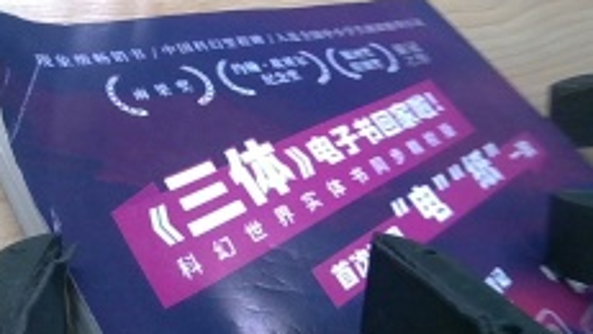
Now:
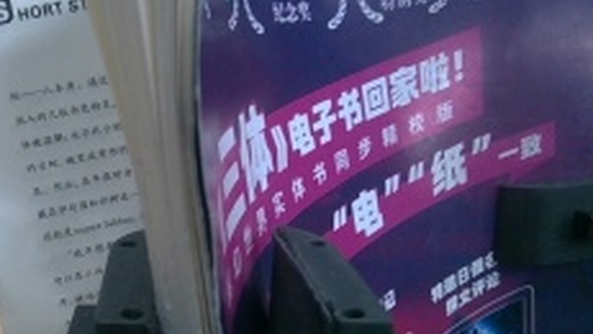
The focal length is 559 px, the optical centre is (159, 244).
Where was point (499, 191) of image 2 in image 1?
moved
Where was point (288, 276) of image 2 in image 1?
on the gripper
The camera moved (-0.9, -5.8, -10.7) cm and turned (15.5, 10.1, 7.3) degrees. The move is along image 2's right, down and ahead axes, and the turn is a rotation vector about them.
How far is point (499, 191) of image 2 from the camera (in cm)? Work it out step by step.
Match in image 1: it moved, so can't triangulate
Estimated depth ≈ 15.9 cm
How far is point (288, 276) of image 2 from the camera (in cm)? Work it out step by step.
Match in image 1: it moves with the camera, so can't triangulate
Estimated depth ≈ 8.6 cm
